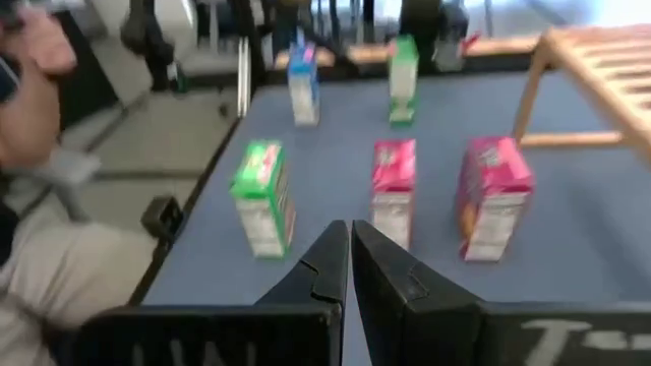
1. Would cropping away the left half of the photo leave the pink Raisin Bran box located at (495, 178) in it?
Yes
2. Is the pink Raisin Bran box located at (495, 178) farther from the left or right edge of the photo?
Left
